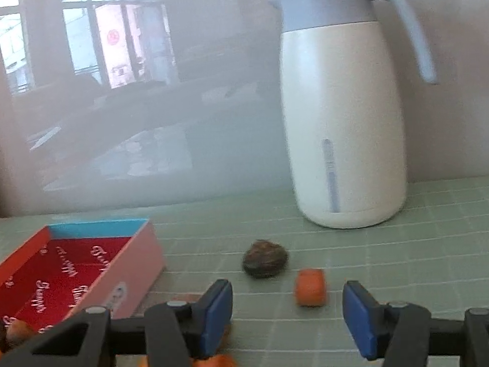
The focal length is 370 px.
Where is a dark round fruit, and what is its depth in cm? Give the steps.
Location: (264, 259)
Edge pixels: (255, 278), (273, 242)
Size in the image = sqrt((273 - 255)**2 + (278 - 242)**2) = 40 px
Physical size ~ 3.7 cm
Distance = focal length * physical size / size in the image = 370 * 3.7 / 40 = 34.2 cm
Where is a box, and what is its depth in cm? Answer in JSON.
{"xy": [71, 268], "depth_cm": 40.6}
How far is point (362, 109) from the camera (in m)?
0.346
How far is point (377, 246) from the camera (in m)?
0.362
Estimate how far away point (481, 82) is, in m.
0.421
